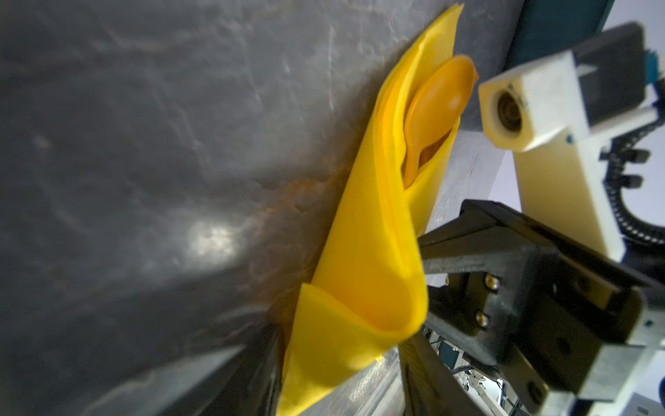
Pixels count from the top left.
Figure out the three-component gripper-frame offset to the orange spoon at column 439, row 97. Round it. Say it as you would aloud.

right by five centimetres / up by eight centimetres / forward by six centimetres

